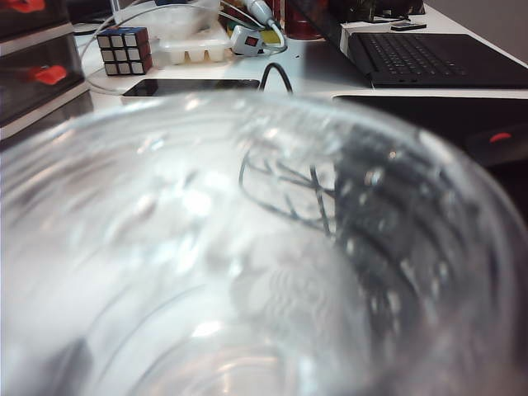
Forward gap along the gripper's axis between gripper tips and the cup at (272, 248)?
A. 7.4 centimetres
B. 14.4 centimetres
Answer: B
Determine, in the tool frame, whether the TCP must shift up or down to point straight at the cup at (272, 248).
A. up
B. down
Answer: B
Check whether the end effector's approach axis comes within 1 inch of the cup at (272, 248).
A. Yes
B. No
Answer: B
